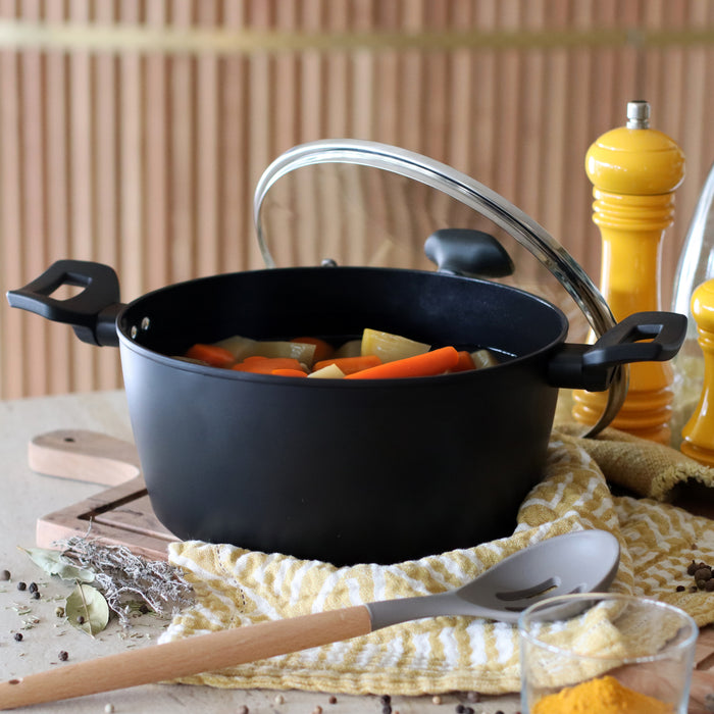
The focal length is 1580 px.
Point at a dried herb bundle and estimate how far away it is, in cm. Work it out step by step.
Pixel: (130, 578)
Opposite edges: (56, 543), (187, 605)
Size in pixels = sqrt((187 - 56)**2 + (605 - 543)**2) = 145 px
Real size ~ 7.5 cm
Depth = focal length * real size / size in pixels = 1580 * 7.5 / 145 = 81.7 cm
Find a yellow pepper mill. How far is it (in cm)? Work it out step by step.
Pixel: (633, 254)
Opposite edges: (636, 101), (636, 435)
Size in pixels = 435 - 101 = 334 px
Real size ~ 20.6 cm
Depth = focal length * real size / size in pixels = 1580 * 20.6 / 334 = 97.4 cm
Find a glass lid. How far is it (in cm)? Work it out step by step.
Pixel: (406, 215)
Opposite edges: (265, 172), (614, 319)
Size in pixels = sqrt((614 - 265)**2 + (319 - 172)**2) = 379 px
Real size ~ 22.8 cm
Depth = focal length * real size / size in pixels = 1580 * 22.8 / 379 = 95.1 cm
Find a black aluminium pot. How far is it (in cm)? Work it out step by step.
Pixel: (329, 424)
Opposite edges: (8, 297), (666, 358)
Size in pixels = sqrt((666 - 8)**2 + (358 - 297)**2) = 661 px
Real size ~ 33.7 cm
Depth = focal length * real size / size in pixels = 1580 * 33.7 / 661 = 80.6 cm
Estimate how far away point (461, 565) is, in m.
0.792
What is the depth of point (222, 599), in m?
0.806
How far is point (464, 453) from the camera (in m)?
0.790
